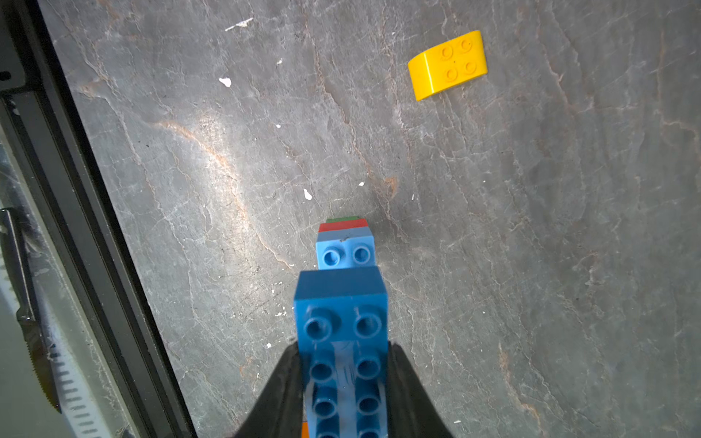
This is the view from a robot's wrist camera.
Q1. I want the one farther from the camera, the surface at 374,287 or the surface at 409,91.
A1. the surface at 409,91

Q2. how far away is the surface at 456,162 from the camera in this shot
No need to be exact.
A2. 9 inches

Q3. camera to the surface at 249,404 longer than camera to the surface at 369,391? (Y/N)
A3. Y

Q4. distance from the surface at 409,91 to the surface at 249,404? No need to be exact.
A4. 14 inches

Q5. What distance separates the surface at 442,330 from the camera? No need to be exact.
A5. 11 inches

Q6. What distance is the surface at 578,410 from the camera at? No need to be exact.
A6. 12 inches

